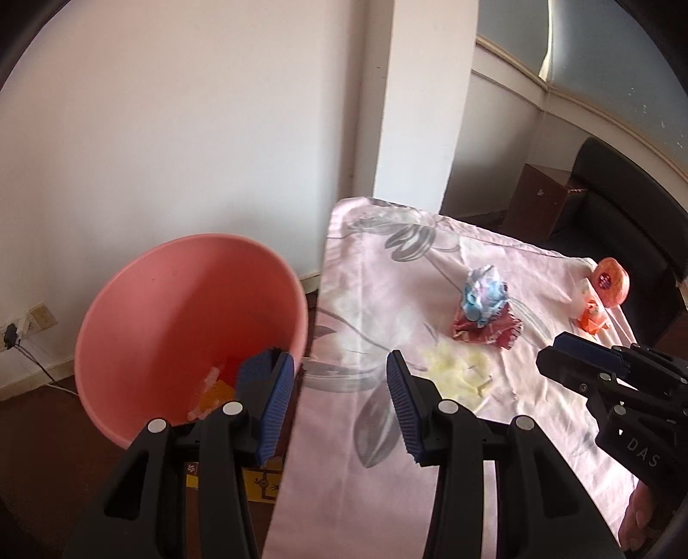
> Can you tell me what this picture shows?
Black gripper jaws reach over a table with a floral cloth and a few crumpled items on it, next to a large pink basin with some things inside.
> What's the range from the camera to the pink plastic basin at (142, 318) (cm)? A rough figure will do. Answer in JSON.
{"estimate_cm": 24}
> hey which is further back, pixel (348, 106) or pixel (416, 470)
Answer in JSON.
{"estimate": "pixel (348, 106)"}
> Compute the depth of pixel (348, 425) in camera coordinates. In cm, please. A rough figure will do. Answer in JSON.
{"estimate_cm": 17}
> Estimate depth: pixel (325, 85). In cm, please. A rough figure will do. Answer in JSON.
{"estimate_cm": 47}
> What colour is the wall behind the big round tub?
White
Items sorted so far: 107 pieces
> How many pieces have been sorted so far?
107 pieces
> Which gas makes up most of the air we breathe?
Nitrogen
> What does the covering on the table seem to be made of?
Fabric
